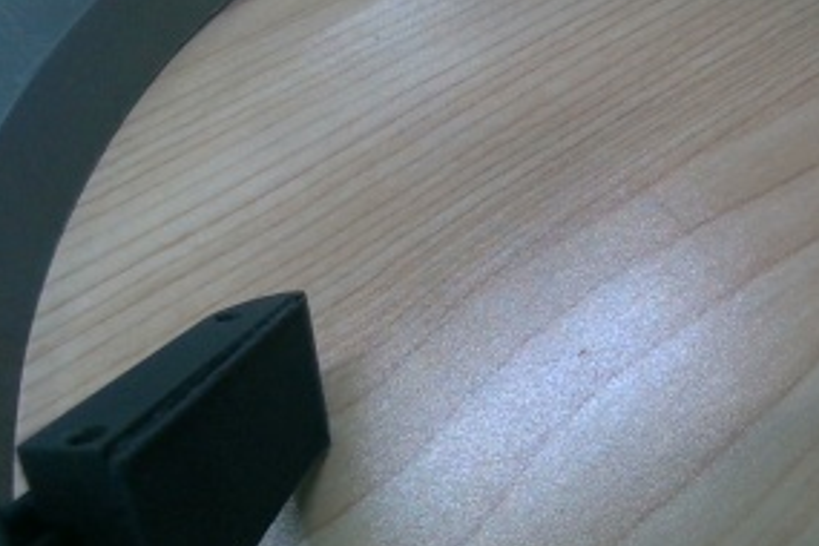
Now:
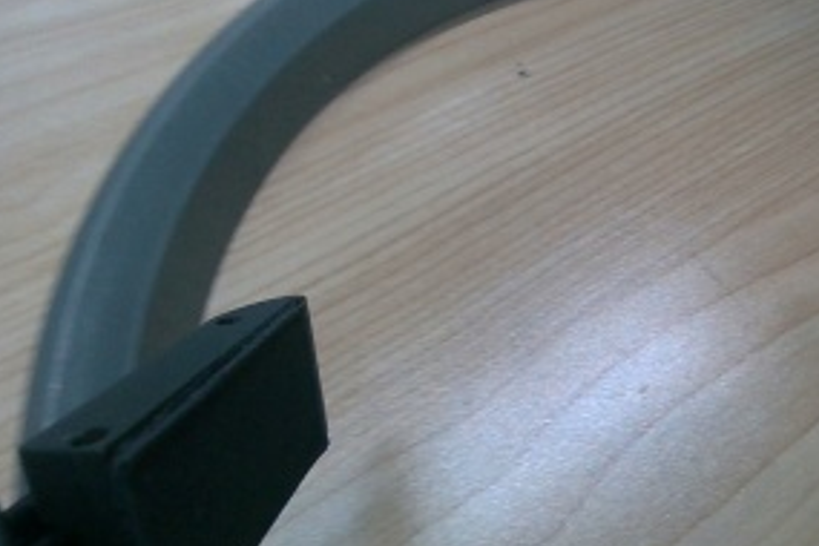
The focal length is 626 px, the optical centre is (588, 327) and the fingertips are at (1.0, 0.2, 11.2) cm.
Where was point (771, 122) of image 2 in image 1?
[739, 27]
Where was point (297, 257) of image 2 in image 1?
[162, 208]
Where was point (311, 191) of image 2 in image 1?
[181, 128]
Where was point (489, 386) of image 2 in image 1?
[398, 353]
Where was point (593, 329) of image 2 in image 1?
[522, 280]
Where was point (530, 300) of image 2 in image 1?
[445, 248]
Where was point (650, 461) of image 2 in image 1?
[591, 440]
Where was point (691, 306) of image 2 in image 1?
[641, 248]
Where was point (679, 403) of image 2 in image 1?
[626, 368]
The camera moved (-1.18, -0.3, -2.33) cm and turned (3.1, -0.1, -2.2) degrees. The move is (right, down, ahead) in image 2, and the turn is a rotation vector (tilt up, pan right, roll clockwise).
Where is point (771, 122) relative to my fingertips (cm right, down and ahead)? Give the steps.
Match in image 1: (739, 27)
Lens distortion: small
Without the rotation = (739, 27) rotated by (-3.1, 0.1, 2.2) degrees = (747, 73)
Shift in y = 73 − 122 = -49 px
Pixels from centre = 73 − 327 = -254 px
Depth = (focal length × move down − pixels from centre × move ahead) ÷ shift = (626 × (-0.3) − (-254) × (-2.33)) ÷ (-49) = (-187.8 − 591.82) ÷ (-49) = -779.62 ÷ (-49) = 15.9 cm
Right of the camera = (x − centre x) × depth ÷ focal length = (771 − 588) × 15.9 ÷ 626 = 4.6 cm
Down from the camera = (y − centre y) × depth ÷ focal length = (122 − 327) × 15.9 ÷ 626 = -5.2 cm
From the fingertips = (right, down, depth) − fingertips = (4.6, -5.2, 15.9) − (1.0, 0.2, 11.2) = (3.6, -5.4, 4.7) cm
Between the fingers? no
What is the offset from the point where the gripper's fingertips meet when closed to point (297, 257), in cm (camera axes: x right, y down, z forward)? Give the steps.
Match in image 1: (162, 208)
Lens distortion: small
Without the rotation = (162, 208) rotated by (-3.1, 0.1, 2.2) degrees = (172, 227)
Shift in x = 172 − 297 = -125 px
Pixels from centre = 172 − 588 = -416 px
Depth = (focal length × move right − pixels from centre × move ahead) ÷ shift = (626 × (-1.18) − (-416) × (-2.33)) ÷ (-125) = (-738.68 − 969.28) ÷ (-125) = -1707.96 ÷ (-125) = 13.7 cm
Right of the camera = (x − centre x) × depth ÷ focal length = (297 − 588) × 13.7 ÷ 626 = -6.4 cm
Down from the camera = (y − centre y) × depth ÷ focal length = (257 − 327) × 13.7 ÷ 626 = -1.5 cm
From the fingertips = (right, down, depth) − fingertips = (-6.4, -1.5, 13.7) − (1.0, 0.2, 11.2) = (-7.4, -1.7, 2.5) cm
Between the fingers? no
